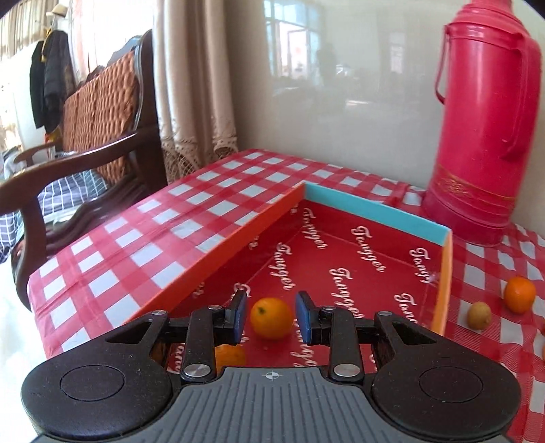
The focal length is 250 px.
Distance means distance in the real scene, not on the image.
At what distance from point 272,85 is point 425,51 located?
0.335 m

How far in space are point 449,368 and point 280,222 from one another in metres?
0.212

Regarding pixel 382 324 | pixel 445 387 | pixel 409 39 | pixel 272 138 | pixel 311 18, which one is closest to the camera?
pixel 445 387

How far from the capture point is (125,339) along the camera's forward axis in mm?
75

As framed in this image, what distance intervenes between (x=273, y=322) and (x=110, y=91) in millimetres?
948

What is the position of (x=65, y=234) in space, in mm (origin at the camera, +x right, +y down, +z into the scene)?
(-554, -1, 516)

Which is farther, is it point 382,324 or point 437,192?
point 437,192

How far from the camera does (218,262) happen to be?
7.61 inches

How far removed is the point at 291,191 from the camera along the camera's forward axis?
0.257 m

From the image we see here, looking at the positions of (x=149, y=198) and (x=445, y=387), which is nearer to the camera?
(x=445, y=387)

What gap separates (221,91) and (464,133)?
1.619 ft

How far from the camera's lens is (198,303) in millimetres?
183

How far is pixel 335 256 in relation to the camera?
0.846ft

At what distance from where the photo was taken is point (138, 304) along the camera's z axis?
0.212 metres

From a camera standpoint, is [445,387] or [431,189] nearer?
[445,387]

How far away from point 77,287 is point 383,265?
338 mm

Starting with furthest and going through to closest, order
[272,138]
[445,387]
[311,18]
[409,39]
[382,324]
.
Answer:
[272,138] > [311,18] > [409,39] > [382,324] > [445,387]

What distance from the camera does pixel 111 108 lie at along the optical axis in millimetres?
660

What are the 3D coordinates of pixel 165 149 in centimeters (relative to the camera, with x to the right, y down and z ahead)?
(-26.8, -21.3, 56.9)

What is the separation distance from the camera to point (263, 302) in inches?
7.03

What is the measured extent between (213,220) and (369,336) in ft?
0.869

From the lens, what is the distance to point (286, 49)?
43.0 centimetres

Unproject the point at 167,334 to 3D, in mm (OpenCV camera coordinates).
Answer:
(-40, 37, 85)
